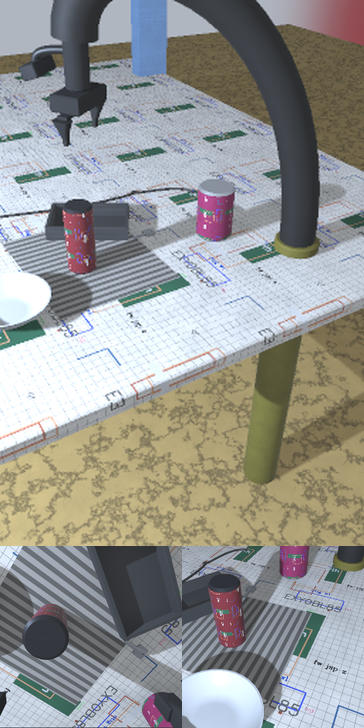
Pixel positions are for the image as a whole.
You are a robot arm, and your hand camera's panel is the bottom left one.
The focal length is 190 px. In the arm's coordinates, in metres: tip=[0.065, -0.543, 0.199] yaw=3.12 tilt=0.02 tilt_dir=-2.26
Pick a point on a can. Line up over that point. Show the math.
Can: pixel (46, 633)
Going straight down, the gripper lands at: (68, 619)
Offset right in the image ≈ -0.028 m
Offset up in the image ≈ 0.007 m (measured in the arm's xy plane; from this camera angle, the point appears below the landing spot)
Image right, in the arm's axes = (cos(yaw), sin(yaw)) = (cos(3.12), sin(3.12)) = (-1.000, 0.022)
Image up, in the arm's axes = (-sin(yaw), cos(yaw)) = (-0.022, -1.000)
Move = offset right × image right + offset up × image up = -0.028 × (-1.000, 0.022) + 0.007 × (-0.022, -1.000) = (0.028, -0.008) m
Target = tip + move = (0.065, -0.543) + (0.028, -0.008) = (0.093, -0.551) m
Length of the move = √(0.028² + (-0.008)²) = 0.029 m
Already lined up (within 0.02 m)? 0.029 ≥ 0.02, so no
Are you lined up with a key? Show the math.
Key: pixel (138, 649)
Going straight down, the gripper lands at: (68, 619)
Offset right in the image ≈ 0.133 m
Offset up in the image ≈ -0.055 m
Image right, in the arm's axes = (cos(yaw), sin(yaw)) = (cos(3.12), sin(3.12)) = (-1.000, 0.022)
Image up, in the arm's axes = (-sin(yaw), cos(yaw)) = (-0.022, -1.000)
Move = offset right × image right + offset up × image up = 0.133 × (-1.000, 0.022) + (-0.055) × (-0.022, -1.000) = (-0.132, 0.058) m
Target = tip + move = (0.065, -0.543) + (-0.132, 0.058) = (-0.067, -0.485) m
Length of the move = √((-0.132)² + 0.058²) = 0.144 m
Lined up (within 0.02 m)? 0.144 ≥ 0.02, so no
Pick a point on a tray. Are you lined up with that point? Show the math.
Tray: pixel (137, 584)
Going straight down, the gripper lands at: (68, 619)
Offset right in the image ≈ 0.117 m
Offset up in the image ≈ 0.062 m
Image right, in the arm's axes = (cos(yaw), sin(yaw)) = (cos(3.12), sin(3.12)) = (-1.000, 0.022)
Image up, in the arm's axes = (-sin(yaw), cos(yaw)) = (-0.022, -1.000)
Move = offset right × image right + offset up × image up = 0.117 × (-1.000, 0.022) + 0.062 × (-0.022, -1.000) = (-0.118, -0.059) m
Target = tip + move = (0.065, -0.543) + (-0.118, -0.059) = (-0.053, -0.602) m
Length of the move = √((-0.118)² + (-0.059)²) = 0.132 m
Lined up (within 0.02 m)? 0.132 ≥ 0.02, so no
